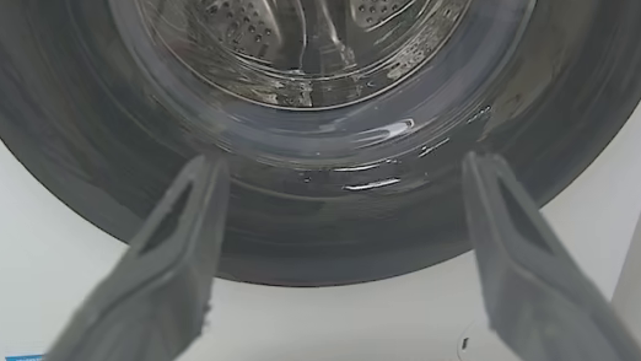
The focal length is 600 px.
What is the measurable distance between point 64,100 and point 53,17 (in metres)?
0.055

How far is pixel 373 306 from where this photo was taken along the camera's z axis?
587mm

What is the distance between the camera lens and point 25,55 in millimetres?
389

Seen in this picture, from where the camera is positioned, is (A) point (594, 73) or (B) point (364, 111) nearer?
(A) point (594, 73)

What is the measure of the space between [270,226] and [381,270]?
0.323 feet

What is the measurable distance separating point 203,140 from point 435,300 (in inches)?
11.07

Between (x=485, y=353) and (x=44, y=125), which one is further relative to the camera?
(x=485, y=353)

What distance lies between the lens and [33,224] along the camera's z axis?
0.489m

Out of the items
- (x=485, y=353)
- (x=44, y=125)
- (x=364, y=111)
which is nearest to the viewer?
(x=44, y=125)

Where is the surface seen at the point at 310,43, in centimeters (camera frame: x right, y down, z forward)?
(-1.0, -11.1, 48.1)

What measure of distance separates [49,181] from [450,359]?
43.7 centimetres

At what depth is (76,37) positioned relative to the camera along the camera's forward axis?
406 millimetres

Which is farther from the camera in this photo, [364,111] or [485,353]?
[485,353]

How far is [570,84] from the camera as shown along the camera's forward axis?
0.438 m

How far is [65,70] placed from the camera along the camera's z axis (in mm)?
405

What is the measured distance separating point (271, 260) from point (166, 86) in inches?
6.31

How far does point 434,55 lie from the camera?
0.493 m

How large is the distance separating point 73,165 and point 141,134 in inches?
1.99

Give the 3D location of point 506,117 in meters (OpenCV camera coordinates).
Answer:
(0.144, -0.049, 0.459)

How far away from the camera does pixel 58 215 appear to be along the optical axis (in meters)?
0.487

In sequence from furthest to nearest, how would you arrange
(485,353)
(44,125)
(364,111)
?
(485,353)
(364,111)
(44,125)

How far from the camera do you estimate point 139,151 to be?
444mm

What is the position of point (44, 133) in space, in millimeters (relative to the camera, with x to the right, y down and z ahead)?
(-187, -32, 413)
